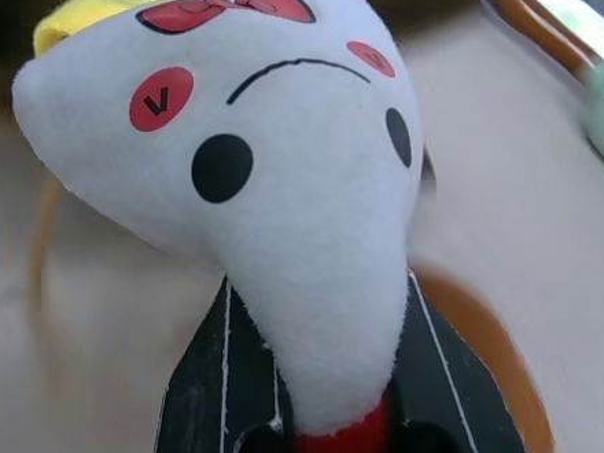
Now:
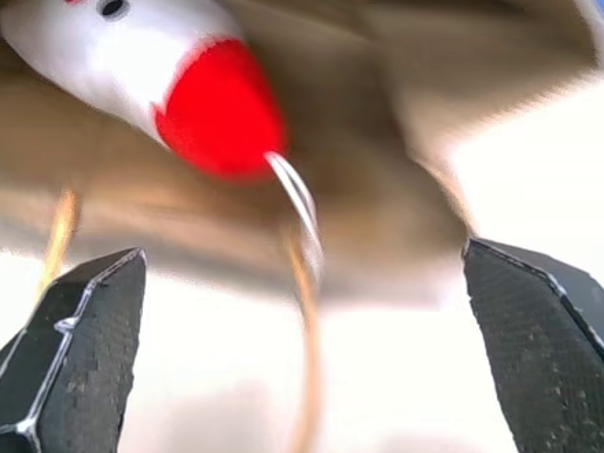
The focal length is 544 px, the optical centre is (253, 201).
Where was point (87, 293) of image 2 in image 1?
on the gripper
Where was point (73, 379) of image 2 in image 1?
on the gripper
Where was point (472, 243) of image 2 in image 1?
on the gripper
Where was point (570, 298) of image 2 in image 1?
on the gripper
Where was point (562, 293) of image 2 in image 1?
on the gripper
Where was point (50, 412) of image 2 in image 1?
on the gripper
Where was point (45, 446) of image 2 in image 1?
on the gripper
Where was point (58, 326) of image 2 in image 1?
on the gripper
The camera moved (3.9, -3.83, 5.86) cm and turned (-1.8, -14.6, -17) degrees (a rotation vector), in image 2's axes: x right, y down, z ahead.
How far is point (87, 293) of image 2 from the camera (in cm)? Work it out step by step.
Match in image 1: it moves with the camera, so can't triangulate
Depth by eye ≈ 7.6 cm
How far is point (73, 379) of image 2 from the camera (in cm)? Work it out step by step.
Match in image 1: it moves with the camera, so can't triangulate
Depth by eye ≈ 6.6 cm
